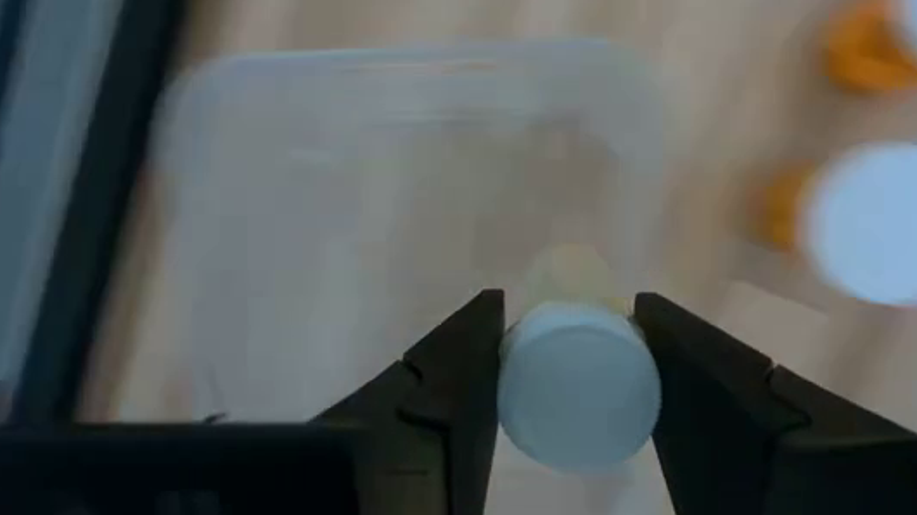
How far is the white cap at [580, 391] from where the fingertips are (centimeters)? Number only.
2.6
